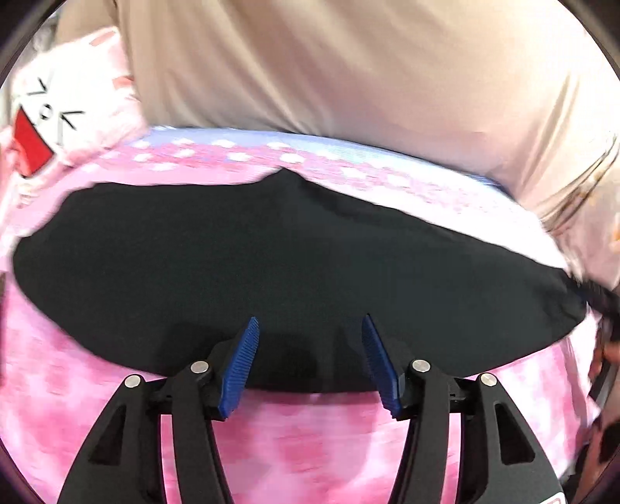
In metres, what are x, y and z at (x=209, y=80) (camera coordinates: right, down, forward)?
(-0.229, -0.408, 0.396)

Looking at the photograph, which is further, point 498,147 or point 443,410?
point 498,147

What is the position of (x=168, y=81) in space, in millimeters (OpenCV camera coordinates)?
(-346, -435, 383)

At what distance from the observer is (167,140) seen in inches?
15.77

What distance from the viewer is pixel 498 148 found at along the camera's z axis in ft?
1.423

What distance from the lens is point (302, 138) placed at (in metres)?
0.487

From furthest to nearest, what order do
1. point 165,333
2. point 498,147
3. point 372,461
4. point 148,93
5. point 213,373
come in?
point 498,147
point 148,93
point 165,333
point 372,461
point 213,373

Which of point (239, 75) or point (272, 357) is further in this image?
point (239, 75)

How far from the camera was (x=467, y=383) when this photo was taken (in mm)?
69

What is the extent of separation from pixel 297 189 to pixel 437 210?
10.32 inches

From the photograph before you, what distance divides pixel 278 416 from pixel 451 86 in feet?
1.910

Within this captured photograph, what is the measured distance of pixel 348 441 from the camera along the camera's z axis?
12.3cm

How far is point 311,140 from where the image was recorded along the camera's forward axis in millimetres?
488

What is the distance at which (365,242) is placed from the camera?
0.768 ft

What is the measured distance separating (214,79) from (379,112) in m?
0.375

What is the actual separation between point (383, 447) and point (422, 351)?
83 millimetres

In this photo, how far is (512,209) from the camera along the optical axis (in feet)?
1.655
